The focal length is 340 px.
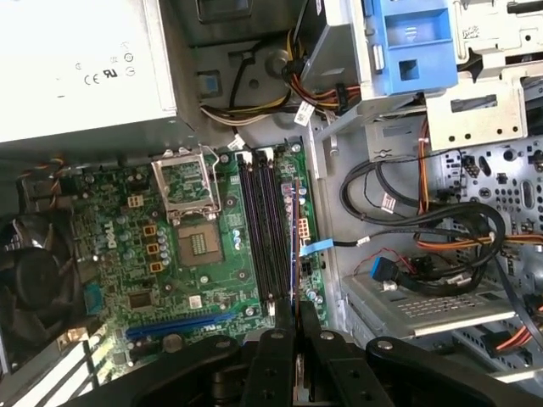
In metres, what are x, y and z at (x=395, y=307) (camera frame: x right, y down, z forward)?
(0.098, 0.079, 0.264)

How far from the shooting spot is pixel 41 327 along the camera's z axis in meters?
0.22

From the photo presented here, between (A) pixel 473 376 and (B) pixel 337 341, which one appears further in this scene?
(B) pixel 337 341

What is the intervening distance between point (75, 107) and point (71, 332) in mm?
224

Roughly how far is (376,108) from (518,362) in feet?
0.73

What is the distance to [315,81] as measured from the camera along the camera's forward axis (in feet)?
0.97

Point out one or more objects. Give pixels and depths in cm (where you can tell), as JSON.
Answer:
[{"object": "green motherboard", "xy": [128, 246], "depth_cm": 32.9}, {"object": "ram", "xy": [293, 246]}]

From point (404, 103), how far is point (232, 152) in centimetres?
17.1

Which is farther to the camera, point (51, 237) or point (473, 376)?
point (51, 237)

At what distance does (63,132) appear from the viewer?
184mm

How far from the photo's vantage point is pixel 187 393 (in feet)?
0.31

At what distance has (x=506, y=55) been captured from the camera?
0.643 ft

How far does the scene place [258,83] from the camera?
33.8 centimetres

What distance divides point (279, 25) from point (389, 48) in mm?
157

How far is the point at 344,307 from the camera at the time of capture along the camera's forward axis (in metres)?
0.35

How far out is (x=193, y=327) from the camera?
339mm

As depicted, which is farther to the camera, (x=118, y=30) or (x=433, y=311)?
(x=433, y=311)

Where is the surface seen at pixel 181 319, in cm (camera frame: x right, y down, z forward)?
(-9.1, 11.3, 33.6)
